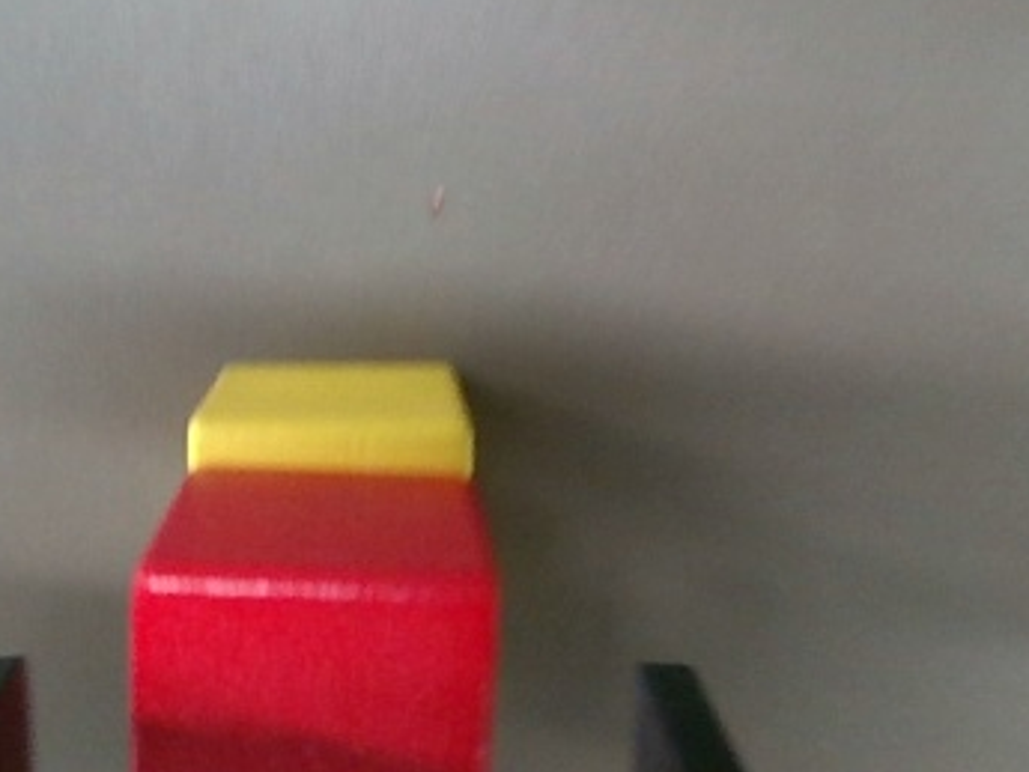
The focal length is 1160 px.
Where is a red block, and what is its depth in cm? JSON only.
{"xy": [314, 609], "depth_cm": 15.1}
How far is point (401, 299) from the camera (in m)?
0.246
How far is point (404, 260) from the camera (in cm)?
24.5
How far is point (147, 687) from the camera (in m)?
0.152
